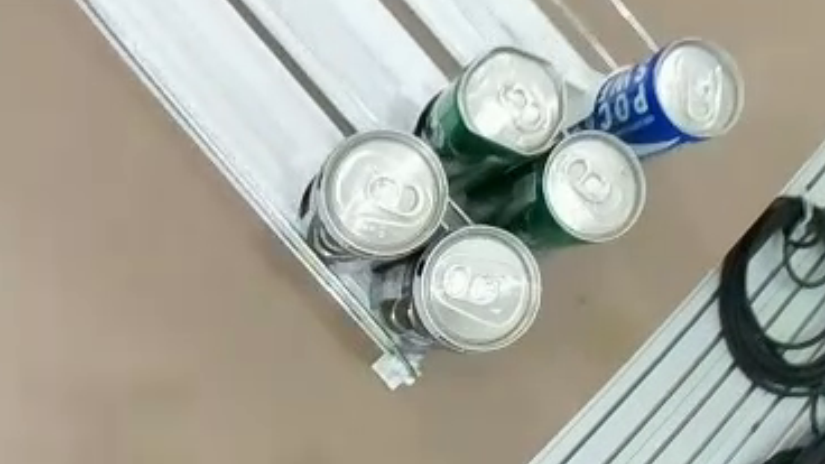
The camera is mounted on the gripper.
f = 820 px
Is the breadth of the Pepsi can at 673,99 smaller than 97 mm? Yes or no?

Yes

